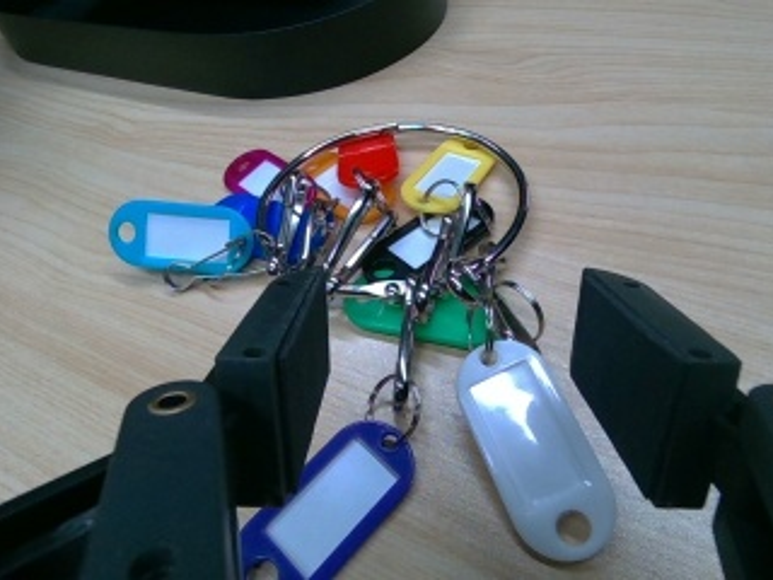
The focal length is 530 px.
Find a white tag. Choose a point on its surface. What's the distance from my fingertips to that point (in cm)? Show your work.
Where the fingertips would meet: pixel (451, 320), depth: about 11.2 cm
White tag: pixel (532, 441), depth: about 11.4 cm
Forward = object depth - fingertip depth = 11.4 - 11.2 = 0.2 cm
Right of the fingertips: about 1.8 cm
Down from the fingertips: about 2.6 cm
Distance = sqrt(forward^2 + right^2 + down^2) = sqrt(0.2^2 + 1.8^2 + 2.6^2) = 3.2 cm
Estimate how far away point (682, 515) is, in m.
0.11
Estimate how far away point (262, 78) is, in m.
0.23
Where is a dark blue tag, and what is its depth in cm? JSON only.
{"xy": [329, 496], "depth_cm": 11.7}
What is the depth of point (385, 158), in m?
0.19
